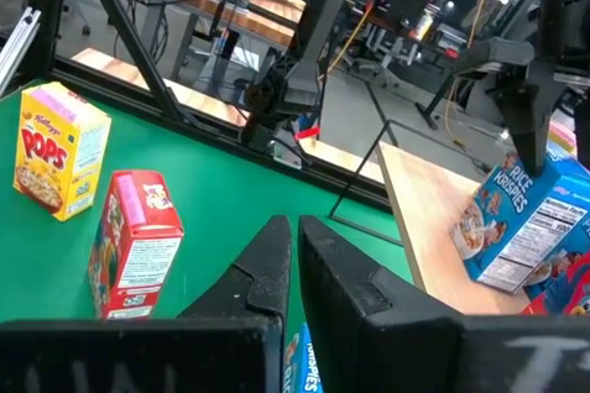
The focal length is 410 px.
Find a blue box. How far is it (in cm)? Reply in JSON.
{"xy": [526, 209], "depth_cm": 33.1}
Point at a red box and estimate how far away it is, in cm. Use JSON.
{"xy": [140, 230], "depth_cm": 28.9}
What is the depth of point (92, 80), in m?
0.67
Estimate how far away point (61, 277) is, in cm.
36.9
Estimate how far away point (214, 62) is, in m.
2.97
